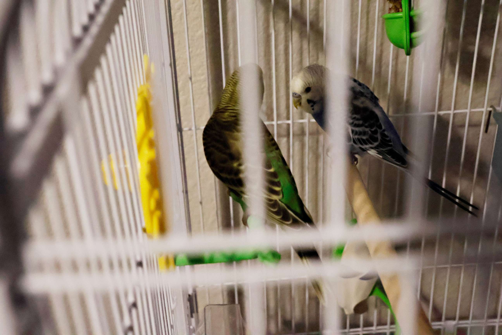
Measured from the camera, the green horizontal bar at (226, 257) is 33.9 cm away.
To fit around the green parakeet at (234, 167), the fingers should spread 4.6 cm.
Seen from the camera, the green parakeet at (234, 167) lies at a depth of 31.8 cm.
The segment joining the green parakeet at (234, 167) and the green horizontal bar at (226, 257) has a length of 7.0 cm.
